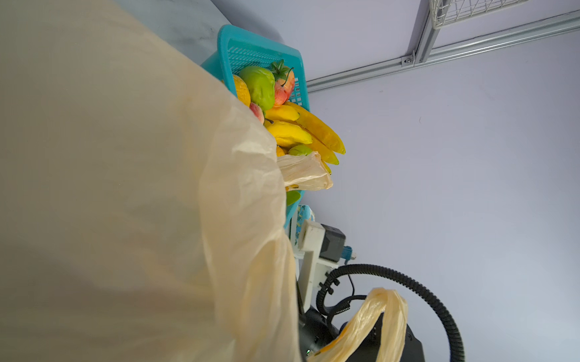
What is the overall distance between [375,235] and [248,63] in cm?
60.3

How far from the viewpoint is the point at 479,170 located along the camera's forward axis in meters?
0.64

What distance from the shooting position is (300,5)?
1.496ft

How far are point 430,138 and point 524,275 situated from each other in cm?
39.9

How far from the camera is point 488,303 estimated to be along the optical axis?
0.63 meters

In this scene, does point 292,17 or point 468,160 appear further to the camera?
point 468,160

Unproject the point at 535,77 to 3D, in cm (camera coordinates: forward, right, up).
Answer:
(59.9, 60.8, 24.0)

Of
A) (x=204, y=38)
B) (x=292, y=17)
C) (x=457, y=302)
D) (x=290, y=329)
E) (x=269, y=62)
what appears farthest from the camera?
(x=457, y=302)

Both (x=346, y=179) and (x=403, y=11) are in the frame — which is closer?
(x=403, y=11)

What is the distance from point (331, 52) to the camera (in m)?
0.62

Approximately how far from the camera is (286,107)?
18.72 inches

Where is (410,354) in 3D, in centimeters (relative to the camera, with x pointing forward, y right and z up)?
(22.5, 11.8, -16.0)

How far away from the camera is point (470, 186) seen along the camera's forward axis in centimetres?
64.4

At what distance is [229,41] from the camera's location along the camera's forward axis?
24.2 centimetres

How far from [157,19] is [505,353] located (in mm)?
1022

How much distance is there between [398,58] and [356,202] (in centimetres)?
41.9

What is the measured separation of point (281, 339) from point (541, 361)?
35.61 inches

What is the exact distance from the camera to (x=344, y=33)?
0.55 metres

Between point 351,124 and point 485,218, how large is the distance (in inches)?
17.25

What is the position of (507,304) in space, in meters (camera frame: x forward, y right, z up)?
(0.617, 0.567, -0.304)

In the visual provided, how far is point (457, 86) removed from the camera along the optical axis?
2.142ft

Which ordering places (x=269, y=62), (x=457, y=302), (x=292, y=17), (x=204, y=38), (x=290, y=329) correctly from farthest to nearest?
(x=457, y=302) → (x=292, y=17) → (x=269, y=62) → (x=204, y=38) → (x=290, y=329)

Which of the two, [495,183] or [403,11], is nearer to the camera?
[403,11]
